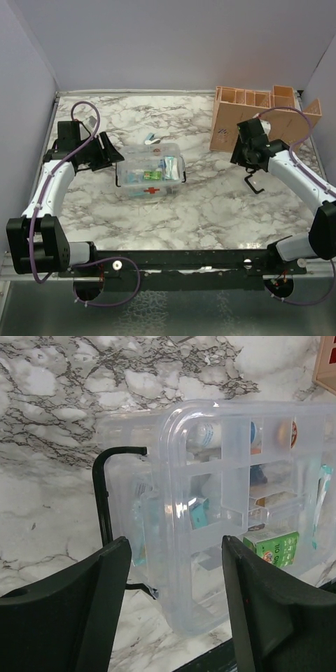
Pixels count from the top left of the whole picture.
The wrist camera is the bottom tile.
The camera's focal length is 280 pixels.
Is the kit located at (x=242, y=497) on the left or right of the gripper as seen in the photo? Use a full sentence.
To grasp the kit located at (x=242, y=497), the jaws have to slide right.

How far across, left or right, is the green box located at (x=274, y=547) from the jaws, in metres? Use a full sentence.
Laterally, the green box located at (x=274, y=547) lies away from the gripper tips by 0.080 m to the right.

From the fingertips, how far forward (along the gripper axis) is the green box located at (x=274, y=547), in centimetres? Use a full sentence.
In the pointing direction, the distance still to close between the jaws and the green box located at (x=274, y=547) is 4.1 cm.

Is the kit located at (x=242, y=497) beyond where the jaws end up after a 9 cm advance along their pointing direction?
no

